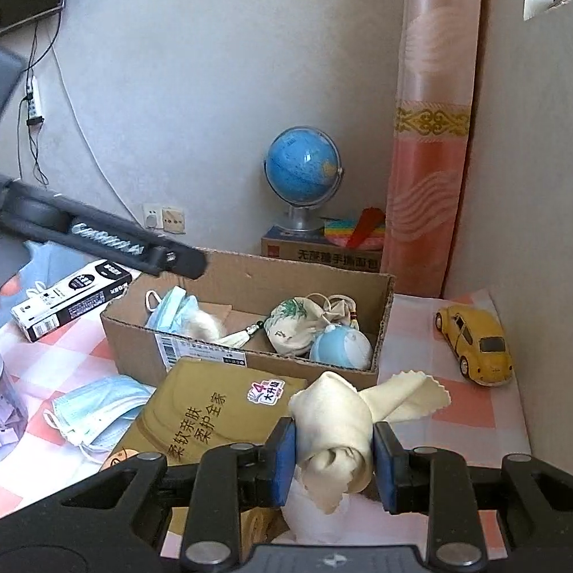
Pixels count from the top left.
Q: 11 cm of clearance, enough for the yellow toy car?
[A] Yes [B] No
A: A
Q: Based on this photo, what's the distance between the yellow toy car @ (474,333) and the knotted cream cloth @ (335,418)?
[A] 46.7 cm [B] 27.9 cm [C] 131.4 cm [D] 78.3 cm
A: B
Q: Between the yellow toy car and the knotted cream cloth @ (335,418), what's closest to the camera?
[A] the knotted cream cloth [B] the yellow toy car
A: A
